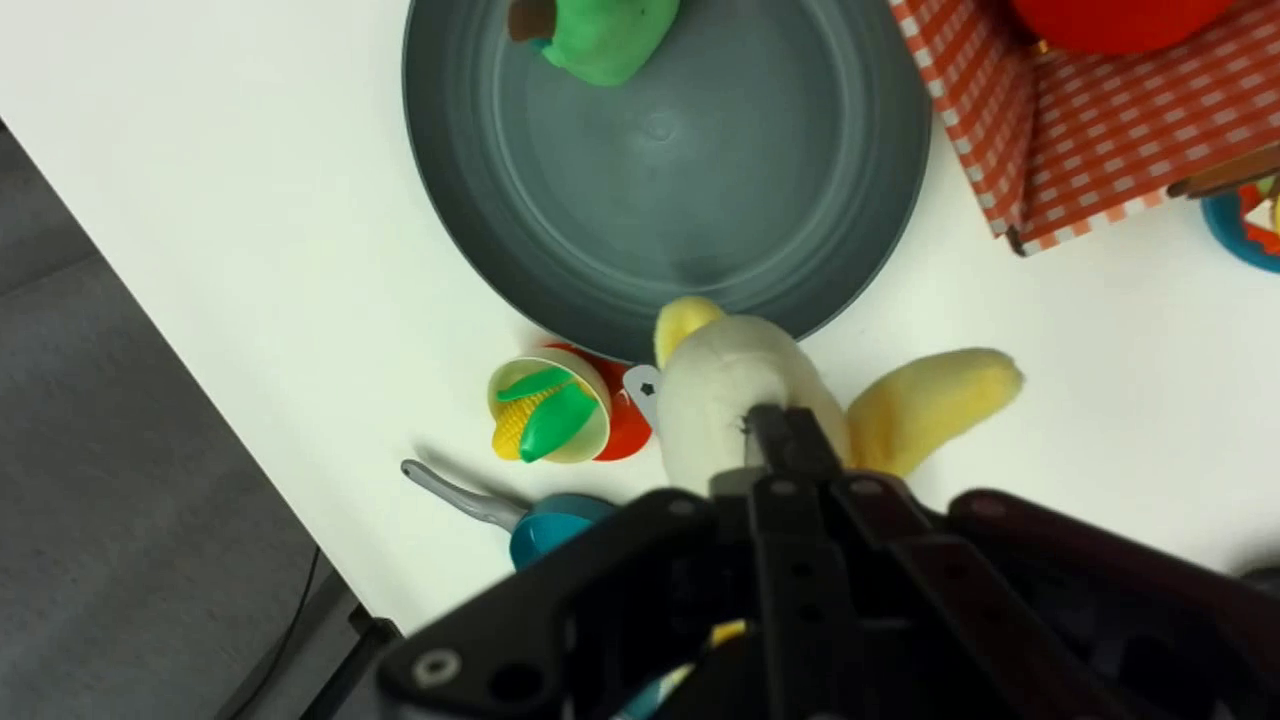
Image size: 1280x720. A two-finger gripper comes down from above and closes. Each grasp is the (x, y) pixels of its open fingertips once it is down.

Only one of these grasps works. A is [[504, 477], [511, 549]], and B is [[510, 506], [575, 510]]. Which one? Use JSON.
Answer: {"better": "A", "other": "finger_hits_object"}

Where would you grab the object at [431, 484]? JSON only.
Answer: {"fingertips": [[513, 486], [570, 529]]}

